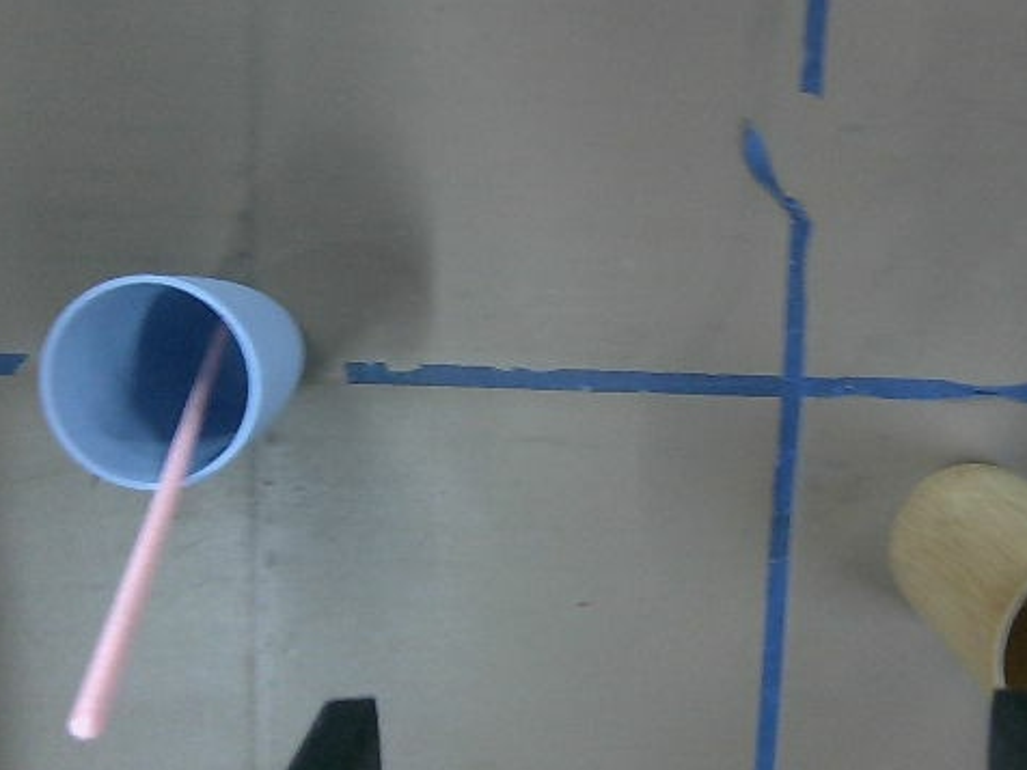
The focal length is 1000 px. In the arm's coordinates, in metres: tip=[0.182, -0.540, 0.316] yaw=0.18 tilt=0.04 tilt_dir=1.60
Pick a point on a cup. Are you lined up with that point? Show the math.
Cup: at (128, 344)
Spot straight below the gripper: (628, 442)
Gap right in the image ~ -0.220 m
Gap up in the image ~ 0.052 m
Image right, in the arm's axes = (cos(yaw), sin(yaw)) = (cos(0.18), sin(0.18)) = (0.984, 0.179)
Image up, in the arm's axes = (-sin(yaw), cos(yaw)) = (-0.179, 0.984)
Move = gap right * image right + gap up * image up = -0.220 * (0.984, 0.179) + 0.052 * (-0.179, 0.984) = (-0.226, 0.012) m
Target = tip + move = (0.182, -0.540) + (-0.226, 0.012) = (-0.044, -0.528) m
Distance to move = sqrt((-0.226)**2 + 0.012**2) = 0.226 m
Lined up (within 0.02 m)? 0.226 >= 0.02, so no
